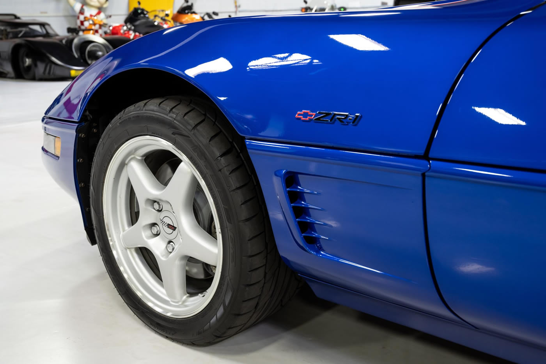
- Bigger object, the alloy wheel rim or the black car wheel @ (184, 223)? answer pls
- the black car wheel
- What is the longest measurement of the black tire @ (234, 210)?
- 1.9 ft
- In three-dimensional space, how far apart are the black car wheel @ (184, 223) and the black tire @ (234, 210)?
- 0.6 ft
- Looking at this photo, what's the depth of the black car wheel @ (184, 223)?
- 6.2 ft
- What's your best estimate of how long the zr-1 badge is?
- 0.4 ft
